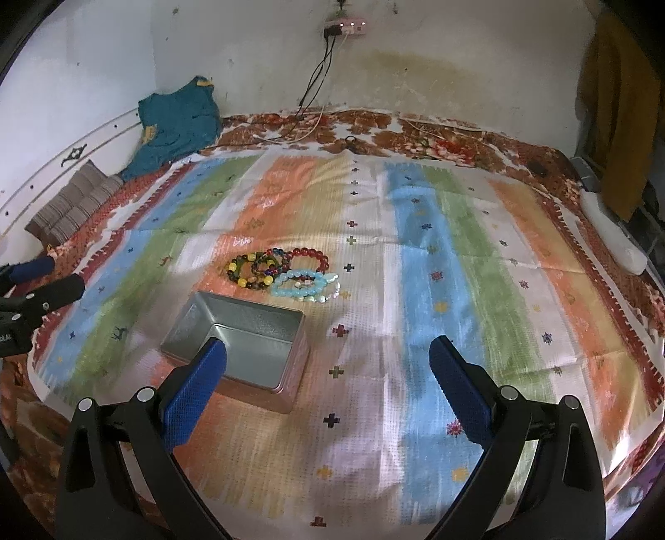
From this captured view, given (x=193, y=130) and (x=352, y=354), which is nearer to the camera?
(x=352, y=354)

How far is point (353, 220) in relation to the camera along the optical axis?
1.561 ft

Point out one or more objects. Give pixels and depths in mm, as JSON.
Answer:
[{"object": "striped cloth", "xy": [478, 249], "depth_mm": 431}]

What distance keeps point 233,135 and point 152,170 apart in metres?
0.35

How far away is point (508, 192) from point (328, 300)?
0.66 metres

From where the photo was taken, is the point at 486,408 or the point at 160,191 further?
the point at 160,191

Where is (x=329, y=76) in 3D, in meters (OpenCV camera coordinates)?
(-0.011, -0.801, 0.824)

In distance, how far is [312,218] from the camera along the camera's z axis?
48.0 centimetres

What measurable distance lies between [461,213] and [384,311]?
0.34 m

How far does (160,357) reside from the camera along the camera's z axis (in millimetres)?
267

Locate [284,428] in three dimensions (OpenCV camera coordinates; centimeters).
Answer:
(-4.9, 16.1, 22.4)

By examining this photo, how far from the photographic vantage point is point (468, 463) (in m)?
0.19

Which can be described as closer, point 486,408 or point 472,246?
point 486,408

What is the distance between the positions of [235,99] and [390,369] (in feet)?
4.07

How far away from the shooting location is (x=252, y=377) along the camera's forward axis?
0.868ft

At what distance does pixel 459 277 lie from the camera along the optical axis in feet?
1.25

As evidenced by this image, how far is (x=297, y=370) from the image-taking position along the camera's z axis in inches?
9.79

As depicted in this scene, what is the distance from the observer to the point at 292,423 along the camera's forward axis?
22.9 centimetres
